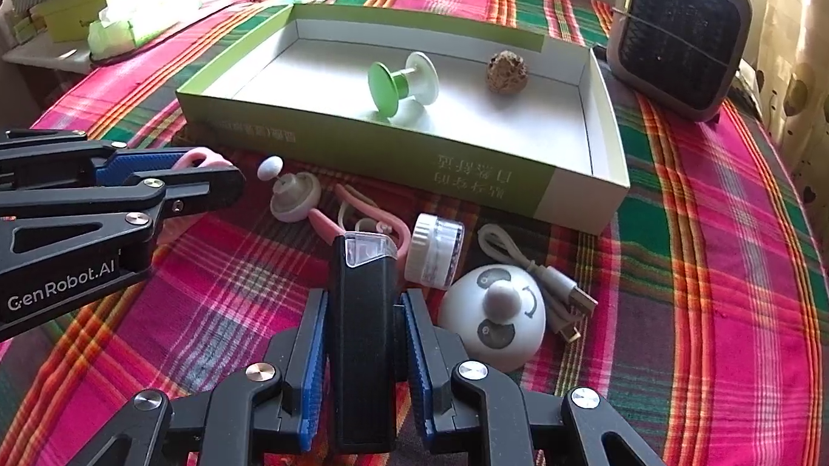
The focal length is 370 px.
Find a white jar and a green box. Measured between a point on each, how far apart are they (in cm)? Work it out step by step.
White jar: pixel (434, 252), depth ≈ 13.1 cm
Green box: pixel (576, 188), depth ≈ 14.1 cm
Gap across the image ≈ 7.0 cm
Depth gap = 14.1 - 13.1 = 1.0 cm
Distance = sqrt(gap across the image^2 + depth gap^2) = sqrt(7.0^2 + 1.0^2) = 7.1 cm
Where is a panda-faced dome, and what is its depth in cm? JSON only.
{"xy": [494, 321], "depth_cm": 11.6}
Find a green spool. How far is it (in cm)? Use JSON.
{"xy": [400, 85], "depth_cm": 20.1}
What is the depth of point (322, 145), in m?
0.180
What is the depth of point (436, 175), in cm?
16.7
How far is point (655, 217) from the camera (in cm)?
16.1
